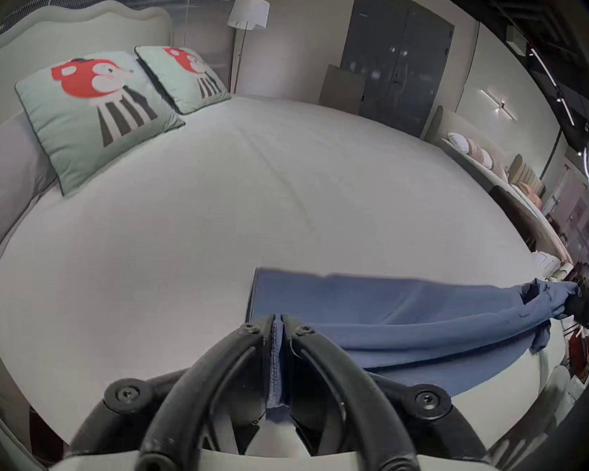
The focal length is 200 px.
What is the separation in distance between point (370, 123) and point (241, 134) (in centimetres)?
87.1

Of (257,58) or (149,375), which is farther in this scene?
(257,58)

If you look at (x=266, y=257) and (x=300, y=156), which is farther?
(x=300, y=156)

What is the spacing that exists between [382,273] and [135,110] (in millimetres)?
602

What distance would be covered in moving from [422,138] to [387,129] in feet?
7.276

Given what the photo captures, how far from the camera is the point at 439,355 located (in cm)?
15.0

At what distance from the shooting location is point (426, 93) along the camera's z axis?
1.975 m

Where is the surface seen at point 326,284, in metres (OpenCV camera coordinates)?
(0.035, 0.052, 0.208)

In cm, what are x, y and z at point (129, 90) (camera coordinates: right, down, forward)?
(-40.2, -36.1, 29.5)

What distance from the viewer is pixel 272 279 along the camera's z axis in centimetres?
20.3

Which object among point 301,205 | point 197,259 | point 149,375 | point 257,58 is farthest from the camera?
point 257,58

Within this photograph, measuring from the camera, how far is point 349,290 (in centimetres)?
20.5

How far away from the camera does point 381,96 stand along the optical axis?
214.4 cm

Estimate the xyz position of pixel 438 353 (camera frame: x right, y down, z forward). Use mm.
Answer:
(150, 121, 151)

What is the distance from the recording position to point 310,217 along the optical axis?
0.283m

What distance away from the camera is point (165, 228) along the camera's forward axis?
0.221 m

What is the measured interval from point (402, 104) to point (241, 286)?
10.329 feet

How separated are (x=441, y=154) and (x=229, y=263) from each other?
4.453 ft

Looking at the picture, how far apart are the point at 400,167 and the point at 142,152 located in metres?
0.695

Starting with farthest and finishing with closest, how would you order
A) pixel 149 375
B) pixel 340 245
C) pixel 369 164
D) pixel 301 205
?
pixel 369 164 → pixel 301 205 → pixel 340 245 → pixel 149 375

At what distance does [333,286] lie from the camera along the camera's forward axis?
0.207 meters

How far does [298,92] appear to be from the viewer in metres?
2.143
